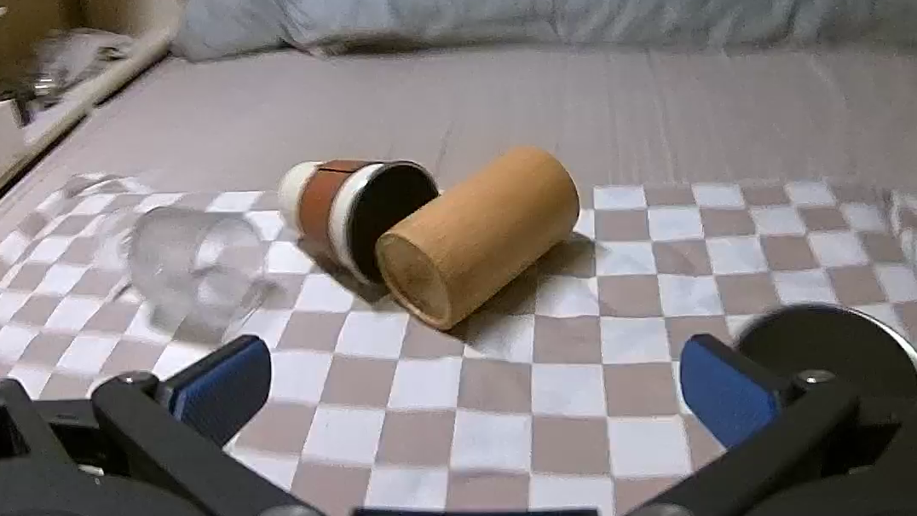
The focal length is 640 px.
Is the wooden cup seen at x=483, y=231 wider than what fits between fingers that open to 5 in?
Nope
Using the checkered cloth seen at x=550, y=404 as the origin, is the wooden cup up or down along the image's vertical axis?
up
